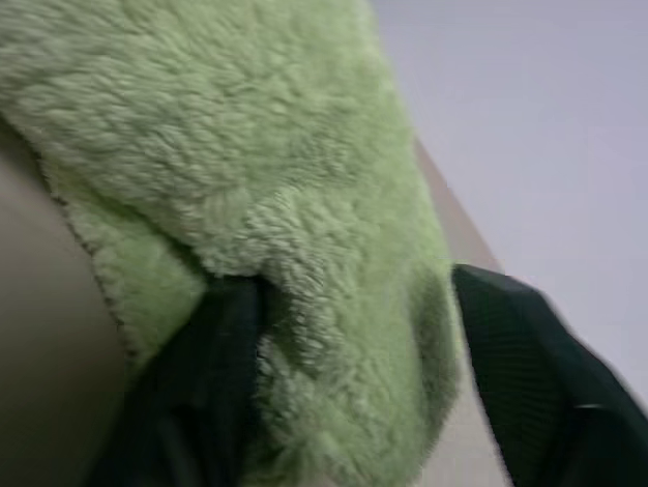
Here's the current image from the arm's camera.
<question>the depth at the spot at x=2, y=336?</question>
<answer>About 6.7 cm</answer>
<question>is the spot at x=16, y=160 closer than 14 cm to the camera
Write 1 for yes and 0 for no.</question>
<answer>1</answer>
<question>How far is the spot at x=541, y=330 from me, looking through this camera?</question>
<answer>About 7.0 cm</answer>
